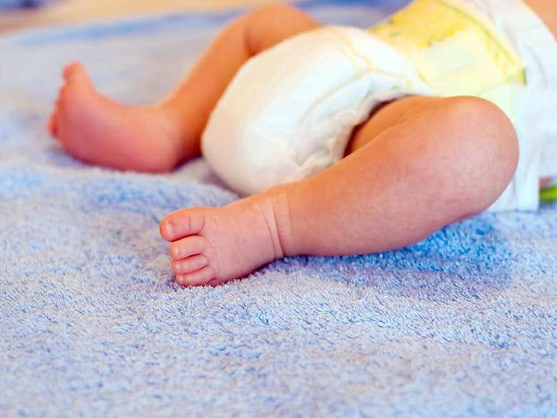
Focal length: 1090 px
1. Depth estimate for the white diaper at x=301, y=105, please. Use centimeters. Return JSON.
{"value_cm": 59.8}
